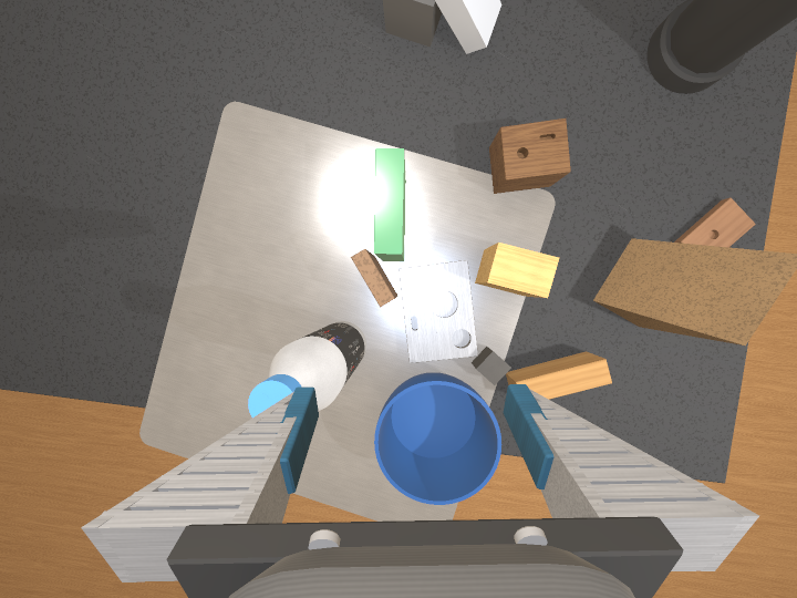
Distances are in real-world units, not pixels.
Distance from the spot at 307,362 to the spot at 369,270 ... 0.10 metres
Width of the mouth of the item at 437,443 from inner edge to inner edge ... 0.12 metres
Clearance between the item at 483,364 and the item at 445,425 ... 0.02 metres
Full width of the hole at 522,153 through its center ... 0.01 metres
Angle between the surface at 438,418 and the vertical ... 90 degrees
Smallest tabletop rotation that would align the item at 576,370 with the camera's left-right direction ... 16 degrees
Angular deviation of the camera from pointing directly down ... 4 degrees
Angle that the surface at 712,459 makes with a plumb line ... 90 degrees
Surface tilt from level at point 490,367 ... 0 degrees
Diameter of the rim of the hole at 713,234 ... 0.01 metres
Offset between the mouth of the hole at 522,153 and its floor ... 0.01 metres
